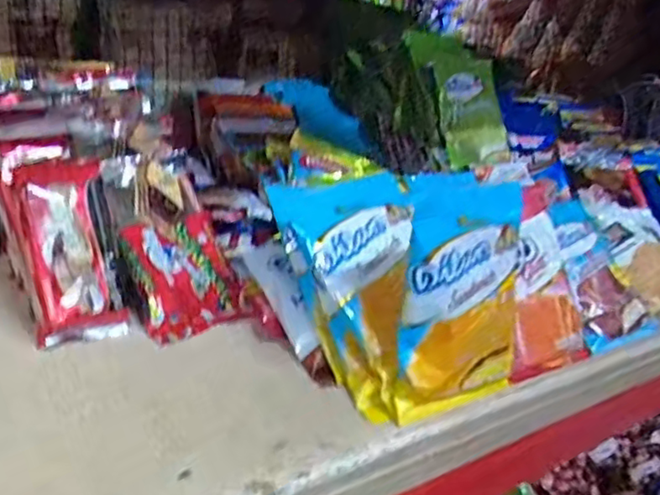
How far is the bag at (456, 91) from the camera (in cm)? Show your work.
Endpoints: (440, 35), (488, 164)
True size: about 11.6 cm
Size in the image = sqrt((488 - 440)^2 + (164 - 35)^2) = 138 px
Focal length: about 640 px
Distance = focal length * true size / size in the image = 640 * 11.6 / 138 = 53.8 cm
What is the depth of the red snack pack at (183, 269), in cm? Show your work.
Endpoints: (140, 222), (179, 340)
True size: about 6.8 cm
Size in the image = sqrt((179 - 140)^2 + (340 - 222)^2) = 124 px
Distance = focal length * true size / size in the image = 640 * 6.8 / 124 = 35.1 cm
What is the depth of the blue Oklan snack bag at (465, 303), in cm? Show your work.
Endpoints: (464, 186), (449, 409)
True size: about 10.1 cm
Size in the image = sqrt((464 - 449)^2 + (409 - 186)^2) = 224 px
Distance = focal length * true size / size in the image = 640 * 10.1 / 224 = 28.9 cm
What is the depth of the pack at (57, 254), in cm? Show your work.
Endpoints: (41, 162), (77, 340)
True size: about 8.8 cm
Size in the image = sqrt((77 - 41)^2 + (340 - 162)^2) = 182 px
Distance = focal length * true size / size in the image = 640 * 8.8 / 182 = 30.9 cm
